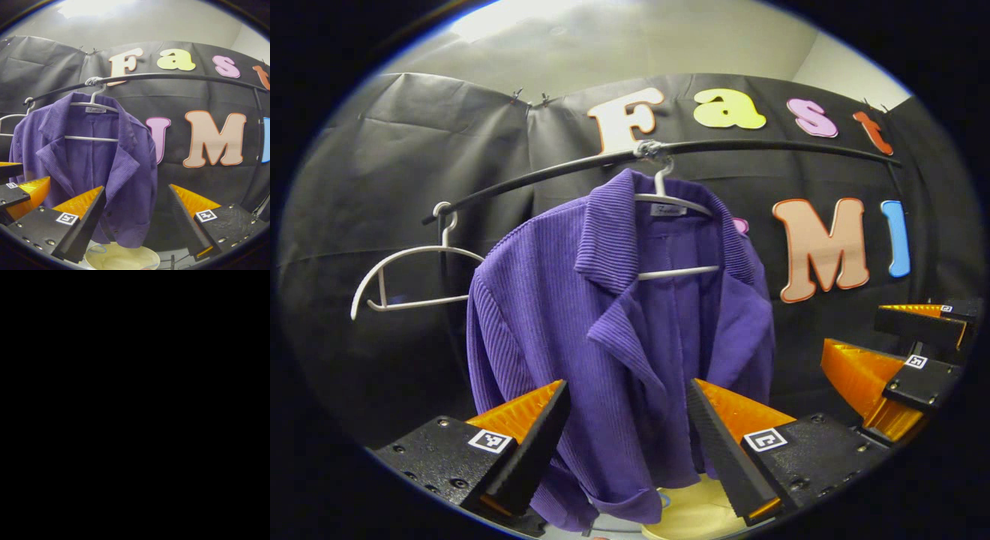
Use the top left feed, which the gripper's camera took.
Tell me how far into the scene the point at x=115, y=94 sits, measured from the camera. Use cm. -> 70.2 cm.
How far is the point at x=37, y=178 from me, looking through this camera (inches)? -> The point at x=37, y=178 sits about 7.5 in away.
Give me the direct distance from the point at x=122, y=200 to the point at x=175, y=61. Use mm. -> Just about 864 mm.
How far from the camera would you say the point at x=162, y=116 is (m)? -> The depth is 0.595 m.
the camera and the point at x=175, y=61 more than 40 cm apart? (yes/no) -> yes
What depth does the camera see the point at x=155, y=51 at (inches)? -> Maybe 26.0 in.
